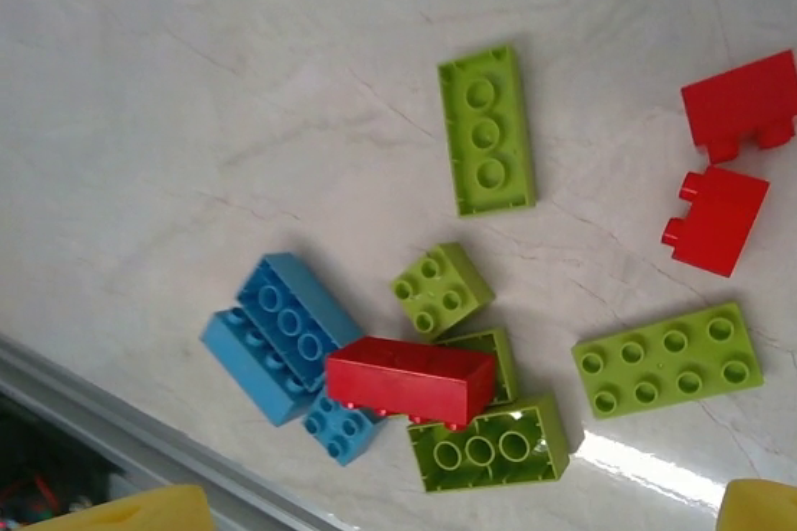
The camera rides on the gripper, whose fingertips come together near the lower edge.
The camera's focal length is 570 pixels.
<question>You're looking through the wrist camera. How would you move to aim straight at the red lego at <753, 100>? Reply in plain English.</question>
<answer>Approximately 8.9 cm to the right and 5.2 cm up.</answer>
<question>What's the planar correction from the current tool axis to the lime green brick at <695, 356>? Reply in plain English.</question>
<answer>To line the gripper up with the lime green brick at <695, 356> in its own frame, it should move 8.7 cm to the right and 3.8 cm down.</answer>
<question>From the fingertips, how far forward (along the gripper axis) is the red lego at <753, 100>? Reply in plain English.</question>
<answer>11.2 cm in the pointing direction.</answer>
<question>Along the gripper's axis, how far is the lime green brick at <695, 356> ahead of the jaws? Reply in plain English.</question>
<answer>10.9 cm.</answer>
